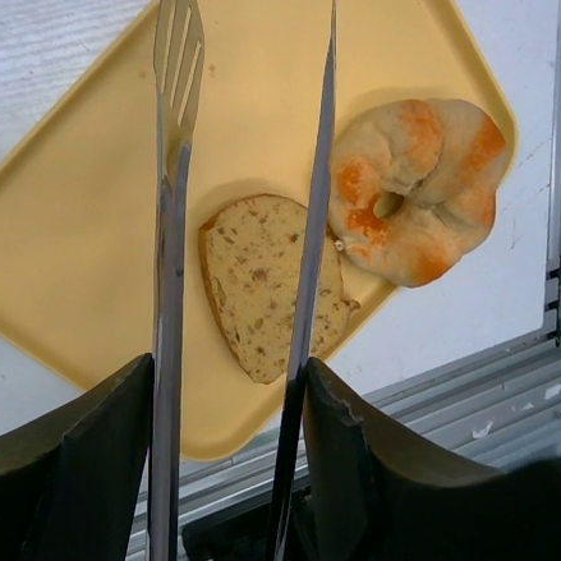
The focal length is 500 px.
Relative to the fingertips, the closer of the yellow plastic tray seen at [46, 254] and the speckled tan bread slice is the speckled tan bread slice.
